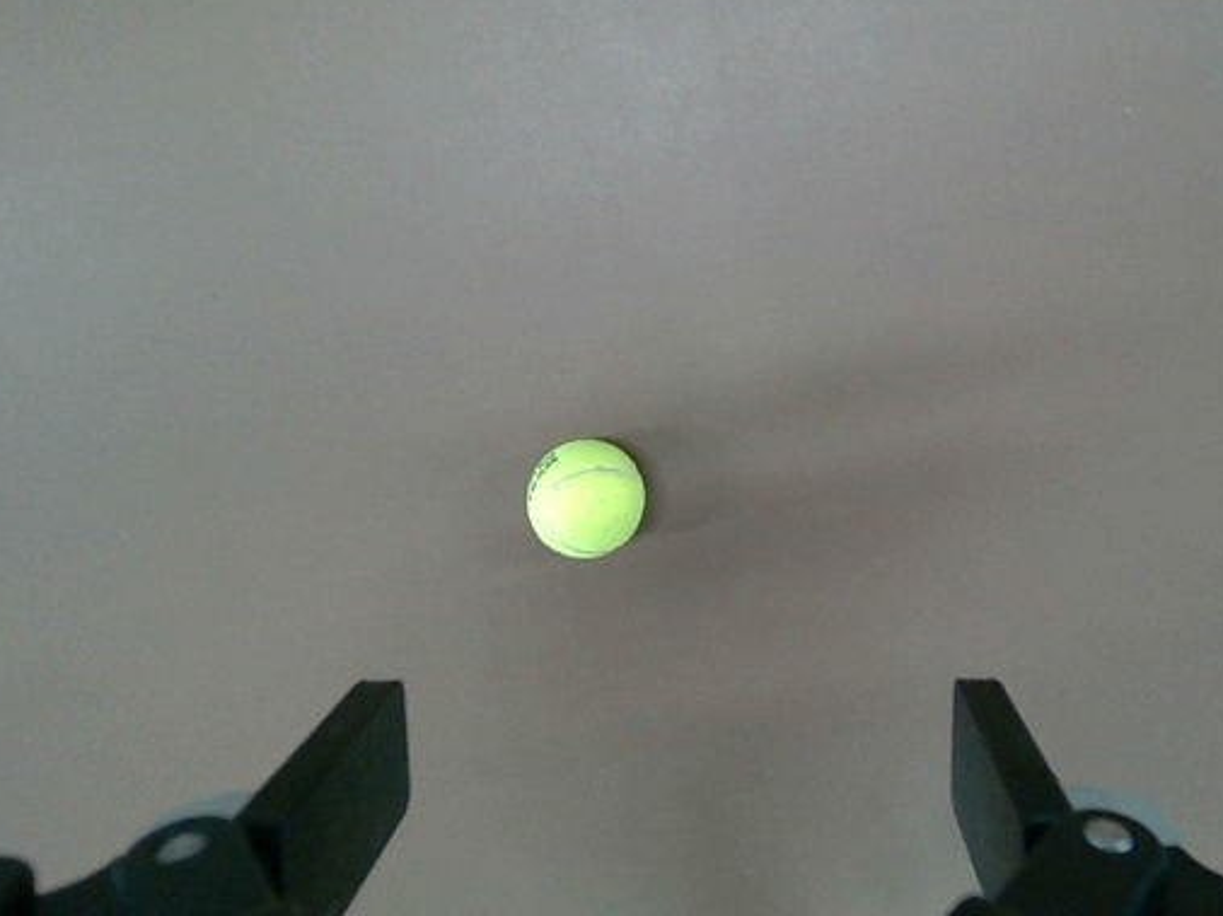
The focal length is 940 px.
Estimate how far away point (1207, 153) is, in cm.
53.3
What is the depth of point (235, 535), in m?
0.57
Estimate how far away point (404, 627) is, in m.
0.59
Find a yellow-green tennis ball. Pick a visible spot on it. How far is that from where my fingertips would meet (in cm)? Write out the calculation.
Where the fingertips would meet: pixel (683, 700), depth ≈ 16.4 cm
Yellow-green tennis ball: pixel (586, 482), depth ≈ 50.5 cm
Ahead = object depth - fingertip depth = 50.5 - 16.4 = 34.1 cm
Right of the fingertips ≈ -7.4 cm
Down from the fingertips ≈ 1.1 cm
Total distance = √(ahead² + right² + down²) = √(34.1² + (-7.4)² + 1.1²) = 34.9 cm
